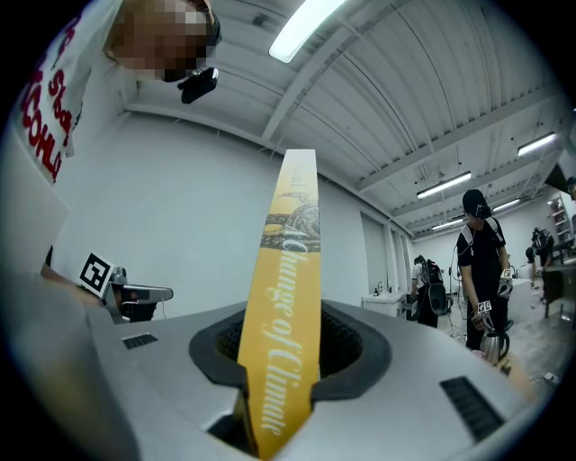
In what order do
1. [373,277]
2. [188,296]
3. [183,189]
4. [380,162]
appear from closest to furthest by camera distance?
[188,296]
[183,189]
[380,162]
[373,277]

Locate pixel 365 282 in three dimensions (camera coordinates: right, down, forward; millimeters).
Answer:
(1388, 913, 2228)

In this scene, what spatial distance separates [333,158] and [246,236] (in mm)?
1815

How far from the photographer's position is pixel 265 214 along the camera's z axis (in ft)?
4.892

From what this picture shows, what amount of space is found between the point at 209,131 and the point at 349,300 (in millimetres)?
3073

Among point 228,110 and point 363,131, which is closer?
point 228,110

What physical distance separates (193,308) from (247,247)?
729mm

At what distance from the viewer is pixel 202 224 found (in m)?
1.121

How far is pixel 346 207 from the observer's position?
2453mm

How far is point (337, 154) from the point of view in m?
1.919

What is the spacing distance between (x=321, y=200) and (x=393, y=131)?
1488 mm

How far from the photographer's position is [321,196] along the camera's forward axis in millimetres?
2112

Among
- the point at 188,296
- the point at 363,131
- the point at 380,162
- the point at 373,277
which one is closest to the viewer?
the point at 188,296

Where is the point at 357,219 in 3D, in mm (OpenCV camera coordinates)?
(1365, -262, 2573)

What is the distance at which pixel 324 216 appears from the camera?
202.3cm

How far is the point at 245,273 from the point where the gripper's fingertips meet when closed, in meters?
1.230

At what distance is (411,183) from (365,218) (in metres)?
1.363

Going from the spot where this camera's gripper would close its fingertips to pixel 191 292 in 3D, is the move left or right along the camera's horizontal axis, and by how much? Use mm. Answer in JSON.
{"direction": "left", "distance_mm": 803}

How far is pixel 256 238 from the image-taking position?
136.9 centimetres

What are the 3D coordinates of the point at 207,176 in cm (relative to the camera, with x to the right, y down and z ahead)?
(-85.6, -58.6, 124.1)

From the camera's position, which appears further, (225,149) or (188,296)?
(225,149)

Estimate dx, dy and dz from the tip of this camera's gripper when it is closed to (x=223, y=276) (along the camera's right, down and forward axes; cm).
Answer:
(-57.6, 34.1, 100.2)

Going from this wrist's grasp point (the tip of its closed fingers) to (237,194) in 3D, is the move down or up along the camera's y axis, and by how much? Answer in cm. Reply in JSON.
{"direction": "up", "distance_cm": 46.1}

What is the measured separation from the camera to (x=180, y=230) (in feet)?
3.278

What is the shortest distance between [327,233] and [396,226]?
3779 mm

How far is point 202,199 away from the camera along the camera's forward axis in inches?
45.89

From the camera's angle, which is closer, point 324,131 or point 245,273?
point 245,273
